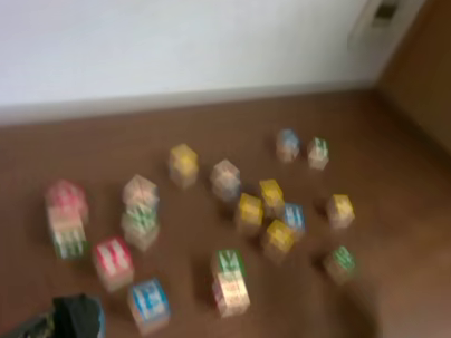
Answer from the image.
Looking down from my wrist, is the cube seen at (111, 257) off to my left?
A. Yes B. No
A
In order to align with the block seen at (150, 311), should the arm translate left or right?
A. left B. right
A
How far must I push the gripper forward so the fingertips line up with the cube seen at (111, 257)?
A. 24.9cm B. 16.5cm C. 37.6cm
A
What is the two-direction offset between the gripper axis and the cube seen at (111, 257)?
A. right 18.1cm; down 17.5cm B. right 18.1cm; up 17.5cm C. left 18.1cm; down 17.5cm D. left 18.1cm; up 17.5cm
C
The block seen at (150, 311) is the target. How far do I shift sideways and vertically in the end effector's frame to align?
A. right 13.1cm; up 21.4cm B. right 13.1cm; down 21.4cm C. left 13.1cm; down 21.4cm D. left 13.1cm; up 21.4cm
C
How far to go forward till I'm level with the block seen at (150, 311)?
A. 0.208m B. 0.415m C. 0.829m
A
